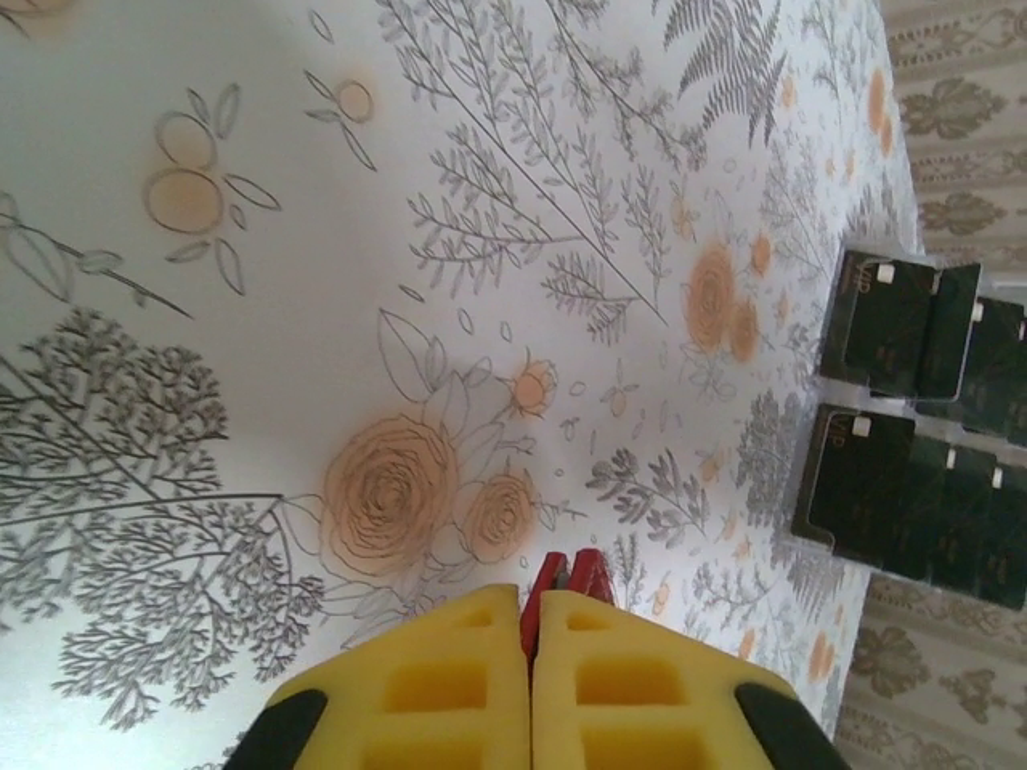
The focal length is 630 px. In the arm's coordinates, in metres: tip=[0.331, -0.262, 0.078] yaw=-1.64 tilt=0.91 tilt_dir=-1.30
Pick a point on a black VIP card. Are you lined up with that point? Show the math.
Black VIP card: at (910, 538)
Spot straight below the gripper: (303, 516)
Offset right in the image ≈ 0.345 m
Offset up in the image ≈ -0.108 m
Image right, in the arm's axes = (cos(yaw), sin(yaw)) = (cos(-1.64), sin(-1.64)) = (-0.069, -0.998)
Image up, in the arm's axes = (-sin(yaw), cos(yaw)) = (0.998, -0.069)
Move = offset right * image right + offset up * image up = 0.345 * (-0.069, -0.998) + (-0.108) * (0.998, -0.069) = (-0.132, -0.337) m
New position = tip + move = (0.331, -0.262) + (-0.132, -0.337) = (0.199, -0.599) m
Distance to move = sqrt((-0.132)^2 + (-0.337)^2) = 0.362 m
Lined up (within 0.02 m)? 0.362 >= 0.02, so no
